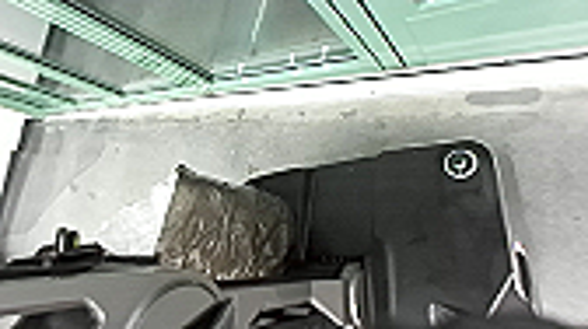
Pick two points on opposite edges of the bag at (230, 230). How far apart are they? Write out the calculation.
Physical size ≈ 24.0 cm
Edge pixels: (168, 214), (290, 246)
Size in the image = √((290 - 168)² + (246 - 214)²) = 126 px
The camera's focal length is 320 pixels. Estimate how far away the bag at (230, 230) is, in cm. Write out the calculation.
Depth = focal length × physical size / size in the image = 320 × 24.0 / 126 = 61.0 cm
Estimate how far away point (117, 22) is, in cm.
110.5
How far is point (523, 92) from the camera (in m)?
0.764
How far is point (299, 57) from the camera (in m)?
1.104
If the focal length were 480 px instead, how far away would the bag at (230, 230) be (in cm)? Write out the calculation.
Depth = focal length × physical size / size in the image = 480 × 24.0 / 126 = 91.4 cm
